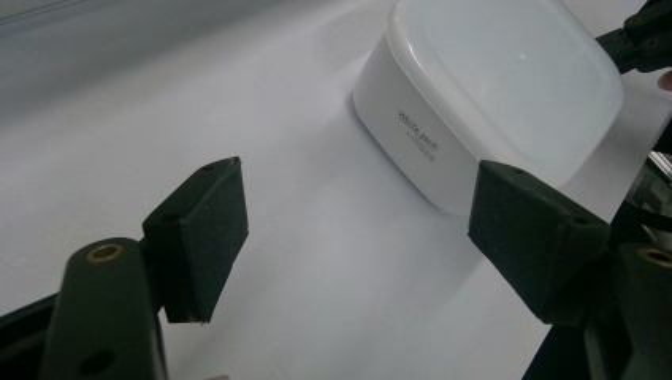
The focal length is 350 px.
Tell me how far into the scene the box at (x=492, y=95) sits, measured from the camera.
15.2 cm.
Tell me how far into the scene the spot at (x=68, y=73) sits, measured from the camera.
15.8 cm.
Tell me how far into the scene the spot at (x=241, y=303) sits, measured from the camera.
15.0 cm.
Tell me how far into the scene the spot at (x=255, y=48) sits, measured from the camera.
19.8 cm.
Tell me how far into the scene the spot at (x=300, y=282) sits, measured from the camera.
16.2 cm.
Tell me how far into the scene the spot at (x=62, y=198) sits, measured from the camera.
14.1 cm.
